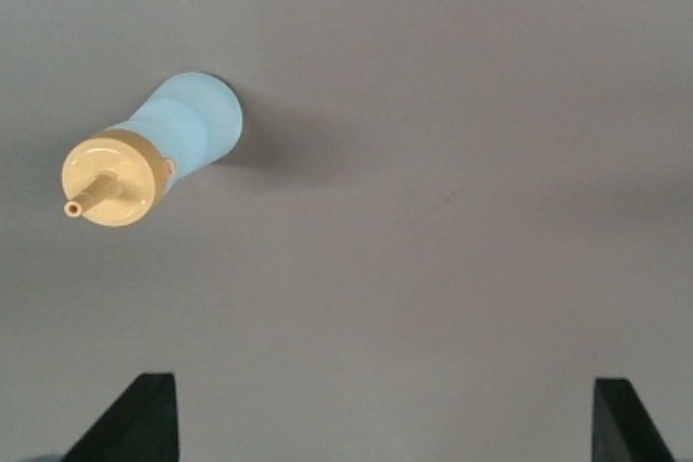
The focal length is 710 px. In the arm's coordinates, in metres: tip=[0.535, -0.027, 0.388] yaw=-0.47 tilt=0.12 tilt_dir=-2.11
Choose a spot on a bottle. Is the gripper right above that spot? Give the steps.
Bottle: pixel (156, 151)
Going straight down, the gripper lands at: (421, 94)
Gap right in the image ~ -0.148 m
Gap up in the image ~ -0.006 m
Image right, in the arm's axes = (cos(yaw), sin(yaw)) = (cos(-0.47), sin(-0.47)) = (0.892, -0.453)
Image up, in the arm's axes = (-sin(yaw), cos(yaw)) = (0.453, 0.892)
Move = gap right * image right + gap up * image up = -0.148 * (0.892, -0.453) + (-0.006) * (0.453, 0.892) = (-0.135, 0.062) m
Target = tip + move = (0.535, -0.027) + (-0.135, 0.062) = (0.400, 0.035) m
Distance to move = sqrt((-0.135)**2 + 0.062**2) = 0.149 m
Lined up (within 0.02 m)? 0.149 >= 0.02, so no
